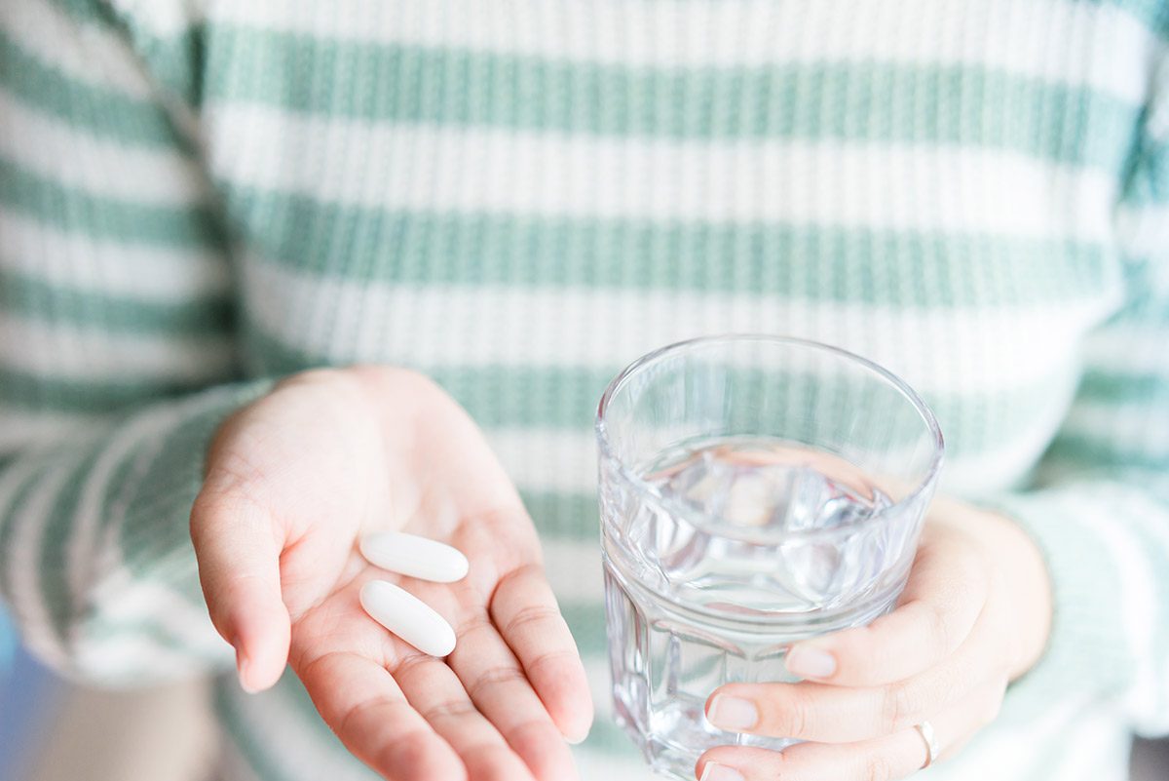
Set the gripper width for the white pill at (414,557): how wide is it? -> Roughly 9 millimeters.
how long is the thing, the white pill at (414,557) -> Roughly 25 millimeters.
